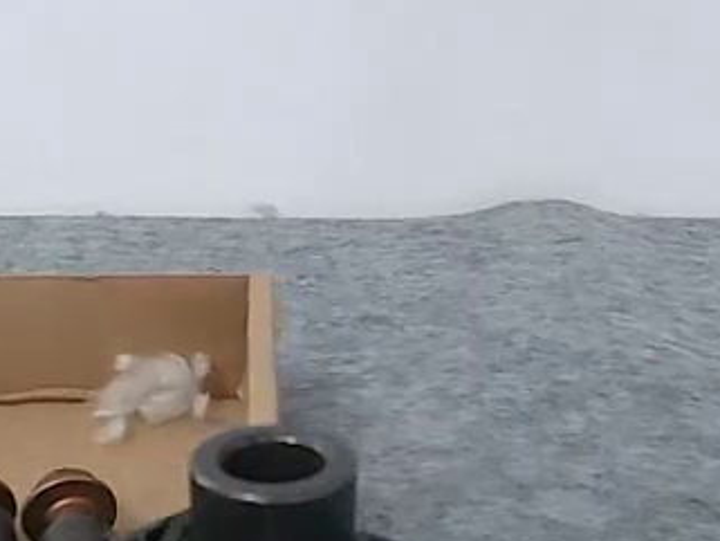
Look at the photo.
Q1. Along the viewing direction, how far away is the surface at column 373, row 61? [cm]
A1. 41.4

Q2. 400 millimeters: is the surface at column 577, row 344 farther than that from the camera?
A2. No

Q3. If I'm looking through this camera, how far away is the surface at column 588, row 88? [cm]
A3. 41.9

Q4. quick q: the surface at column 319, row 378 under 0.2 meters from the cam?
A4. No

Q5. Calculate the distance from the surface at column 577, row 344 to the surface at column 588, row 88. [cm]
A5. 13.7

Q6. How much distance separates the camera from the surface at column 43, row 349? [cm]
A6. 28.0

